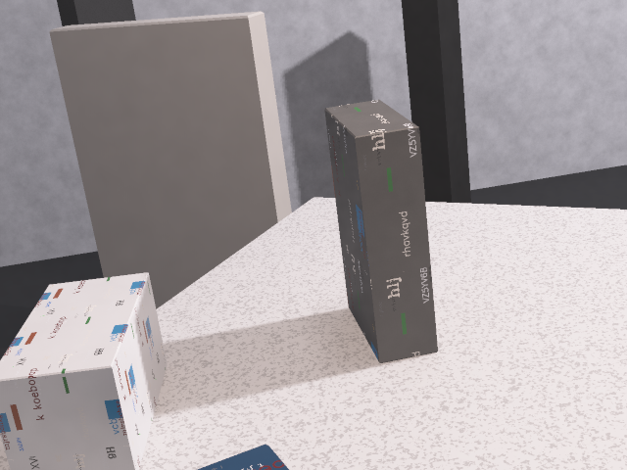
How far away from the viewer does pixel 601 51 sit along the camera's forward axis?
3119 millimetres

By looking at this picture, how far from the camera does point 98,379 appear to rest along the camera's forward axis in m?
0.483

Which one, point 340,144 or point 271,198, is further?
point 271,198

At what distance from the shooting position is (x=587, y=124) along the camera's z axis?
3.201 meters

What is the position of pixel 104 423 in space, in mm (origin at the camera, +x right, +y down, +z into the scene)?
(-116, 105, 493)

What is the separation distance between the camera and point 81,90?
5.819ft

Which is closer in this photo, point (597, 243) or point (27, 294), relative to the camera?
point (597, 243)

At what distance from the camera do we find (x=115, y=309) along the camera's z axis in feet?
1.813

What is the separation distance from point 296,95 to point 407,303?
2.490 meters

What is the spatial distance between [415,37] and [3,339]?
4.759ft

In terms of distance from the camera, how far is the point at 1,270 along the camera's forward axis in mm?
3027

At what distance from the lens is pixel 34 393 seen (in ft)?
1.591

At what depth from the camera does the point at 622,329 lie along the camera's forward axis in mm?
600

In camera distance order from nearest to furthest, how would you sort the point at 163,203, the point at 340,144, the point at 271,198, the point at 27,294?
the point at 340,144 → the point at 271,198 → the point at 163,203 → the point at 27,294

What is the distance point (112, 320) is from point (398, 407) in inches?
7.16

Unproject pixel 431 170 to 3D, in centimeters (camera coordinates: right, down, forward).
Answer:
(35.8, -19.4, 268.9)

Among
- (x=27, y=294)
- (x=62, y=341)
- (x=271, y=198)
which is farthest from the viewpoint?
(x=27, y=294)

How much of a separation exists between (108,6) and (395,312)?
1647 mm

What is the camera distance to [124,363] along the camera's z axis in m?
0.510

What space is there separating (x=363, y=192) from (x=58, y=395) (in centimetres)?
21.7

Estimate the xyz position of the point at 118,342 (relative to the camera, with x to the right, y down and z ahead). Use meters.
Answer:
(-0.112, 0.061, 0.508)

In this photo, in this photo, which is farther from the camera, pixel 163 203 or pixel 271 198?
pixel 163 203

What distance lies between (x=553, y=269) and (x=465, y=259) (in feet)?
0.245
